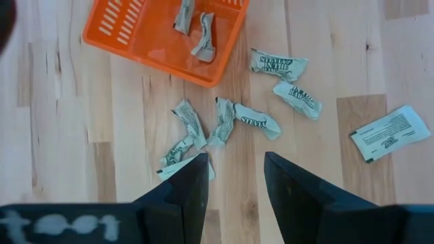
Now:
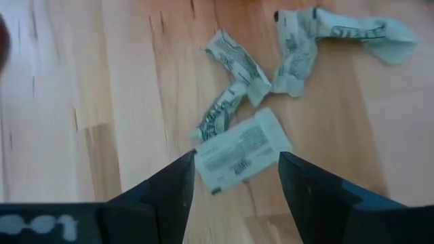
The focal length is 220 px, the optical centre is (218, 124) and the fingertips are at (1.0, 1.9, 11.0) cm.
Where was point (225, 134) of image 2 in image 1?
[180, 163]
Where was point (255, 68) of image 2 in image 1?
[199, 130]
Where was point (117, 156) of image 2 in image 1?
[114, 164]
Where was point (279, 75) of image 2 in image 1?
[212, 136]
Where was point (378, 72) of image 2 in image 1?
[264, 142]
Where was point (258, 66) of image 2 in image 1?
[201, 129]
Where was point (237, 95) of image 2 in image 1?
[187, 144]
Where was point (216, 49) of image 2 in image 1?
[180, 114]
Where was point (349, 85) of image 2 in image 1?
[249, 146]
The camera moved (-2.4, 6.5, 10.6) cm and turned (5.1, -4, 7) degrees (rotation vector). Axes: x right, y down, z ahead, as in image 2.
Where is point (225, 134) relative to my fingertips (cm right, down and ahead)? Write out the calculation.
Match in image 1: (180, 163)
Lens distortion: small
With the camera's turn undone = (180, 163) rotated by (-5.1, 4, -7) degrees = (201, 187)
Shift in y = 187 - 134 = 53 px
Pixels from centre = 187 - 124 = 63 px
Depth = (focal length * move down - pixels from centre * move ahead) / shift = (220 * 6.5 - 63 * 10.6) / 53 = (1430 - 667.8) / 53 = 762.2 / 53 = 14.4 cm
Right of the camera = (x - centre x) * depth / focal length = (225 - 218) * 14.4 / 220 = 0.5 cm
Down from the camera = (y - centre y) * depth / focal length = (134 - 124) * 14.4 / 220 = 0.7 cm
Offset = (right, down, depth) - fingertips = (0.5, 0.7, 14.4) - (1.0, 1.9, 11.0) = (-0.5, -1.2, 3.4) cm
Between the fingers? no
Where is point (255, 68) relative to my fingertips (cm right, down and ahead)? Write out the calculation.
Match in image 1: (199, 130)
Lens distortion: small
With the camera's turn undone = (199, 130) rotated by (-5.1, 4, -7) degrees = (216, 151)
Shift in y = 151 - 68 = 83 px
Pixels from centre = 151 - 124 = 27 px
Depth = (focal length * move down - pixels from centre * move ahead) / shift = (220 * 6.5 - 27 * 10.6) / 83 = (1430 - 286.2) / 83 = 1143.8 / 83 = 13.8 cm
Right of the camera = (x - centre x) * depth / focal length = (255 - 218) * 13.8 / 220 = 2.3 cm
Down from the camera = (y - centre y) * depth / focal length = (68 - 124) * 13.8 / 220 = -3.5 cm
Offset = (right, down, depth) - fingertips = (2.3, -3.5, 13.8) - (1.0, 1.9, 11.0) = (1.3, -5.4, 2.8) cm
Between the fingers? no
